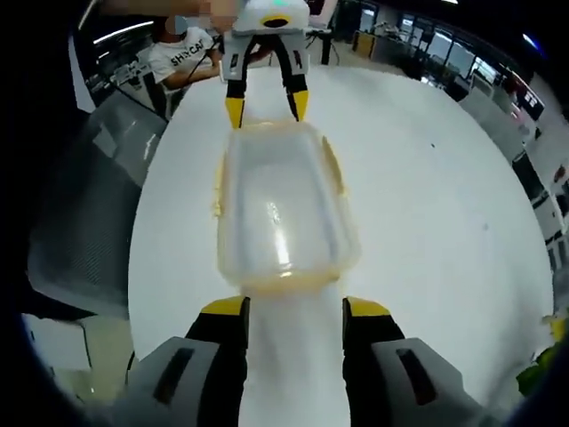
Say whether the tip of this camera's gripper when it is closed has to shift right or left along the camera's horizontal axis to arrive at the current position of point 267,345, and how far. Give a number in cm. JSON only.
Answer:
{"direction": "left", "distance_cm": 3.6}

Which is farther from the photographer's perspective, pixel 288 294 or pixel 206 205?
pixel 206 205

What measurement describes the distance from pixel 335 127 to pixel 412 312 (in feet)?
1.045

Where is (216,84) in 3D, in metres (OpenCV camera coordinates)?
(-0.236, -0.413, 0.450)

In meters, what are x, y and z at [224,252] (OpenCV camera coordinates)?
(-0.078, 0.041, 0.206)

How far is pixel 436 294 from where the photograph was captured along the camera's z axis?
0.564ft

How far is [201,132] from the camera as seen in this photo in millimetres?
318

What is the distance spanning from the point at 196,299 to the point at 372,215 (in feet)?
0.771

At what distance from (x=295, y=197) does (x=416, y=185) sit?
0.197 m

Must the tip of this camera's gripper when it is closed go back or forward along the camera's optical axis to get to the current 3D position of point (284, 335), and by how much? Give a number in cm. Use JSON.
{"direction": "forward", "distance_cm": 3.5}

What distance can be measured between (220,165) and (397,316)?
0.316m

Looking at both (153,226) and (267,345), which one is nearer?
(267,345)

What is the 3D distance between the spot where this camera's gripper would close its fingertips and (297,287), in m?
0.063

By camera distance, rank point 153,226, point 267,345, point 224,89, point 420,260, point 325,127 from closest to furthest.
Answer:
1. point 267,345
2. point 420,260
3. point 153,226
4. point 325,127
5. point 224,89

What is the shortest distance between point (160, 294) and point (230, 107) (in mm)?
241

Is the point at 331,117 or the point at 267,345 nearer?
the point at 267,345

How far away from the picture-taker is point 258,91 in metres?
0.399

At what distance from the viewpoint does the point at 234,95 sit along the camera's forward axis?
17.3cm

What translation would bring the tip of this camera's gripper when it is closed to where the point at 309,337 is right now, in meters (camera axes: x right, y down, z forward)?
(0.007, 0.066, 0.034)

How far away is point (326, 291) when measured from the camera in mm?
185

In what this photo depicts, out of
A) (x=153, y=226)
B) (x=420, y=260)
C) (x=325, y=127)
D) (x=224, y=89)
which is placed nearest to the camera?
(x=420, y=260)

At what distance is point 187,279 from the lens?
7.45 inches

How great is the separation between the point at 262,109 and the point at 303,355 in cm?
41.7

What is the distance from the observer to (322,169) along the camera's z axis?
0.859 feet

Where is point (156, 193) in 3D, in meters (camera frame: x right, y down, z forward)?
(-0.221, -0.038, 0.250)

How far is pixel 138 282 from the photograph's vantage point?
18.3cm

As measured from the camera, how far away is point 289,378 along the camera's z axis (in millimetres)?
139
